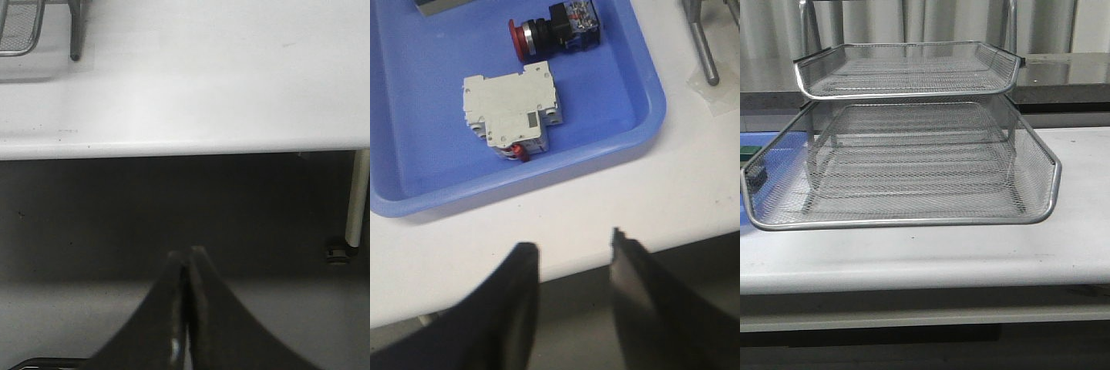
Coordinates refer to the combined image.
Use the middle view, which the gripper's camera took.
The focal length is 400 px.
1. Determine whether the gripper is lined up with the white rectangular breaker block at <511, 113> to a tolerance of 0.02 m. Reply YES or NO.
NO
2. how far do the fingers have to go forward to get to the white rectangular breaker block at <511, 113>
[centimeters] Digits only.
21.4
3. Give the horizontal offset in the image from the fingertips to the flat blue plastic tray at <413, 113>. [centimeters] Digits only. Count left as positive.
14.4
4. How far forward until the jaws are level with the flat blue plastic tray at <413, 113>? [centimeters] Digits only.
26.6
